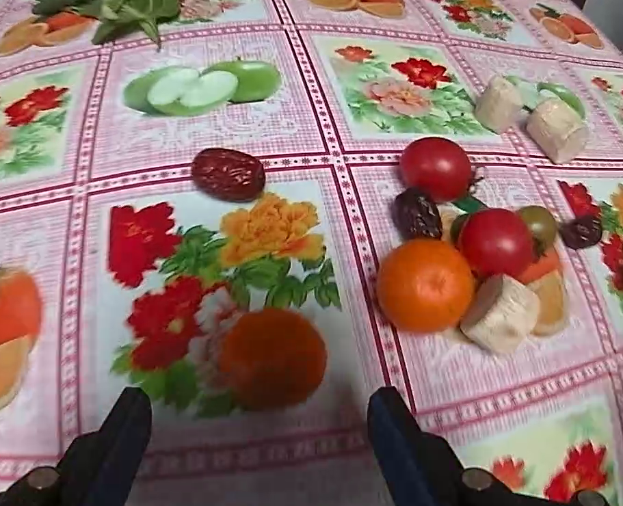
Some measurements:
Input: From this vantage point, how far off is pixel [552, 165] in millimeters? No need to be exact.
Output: Maybe 228 millimeters.
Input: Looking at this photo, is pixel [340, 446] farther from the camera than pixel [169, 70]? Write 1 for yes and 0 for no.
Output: 0
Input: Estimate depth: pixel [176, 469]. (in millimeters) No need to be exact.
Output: The depth is 122 millimeters.
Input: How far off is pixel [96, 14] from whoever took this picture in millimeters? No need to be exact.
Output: Close to 249 millimeters.
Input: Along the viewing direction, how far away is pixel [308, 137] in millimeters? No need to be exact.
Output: 202 millimeters from the camera.
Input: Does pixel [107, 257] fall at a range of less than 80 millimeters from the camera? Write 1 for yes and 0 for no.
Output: 0
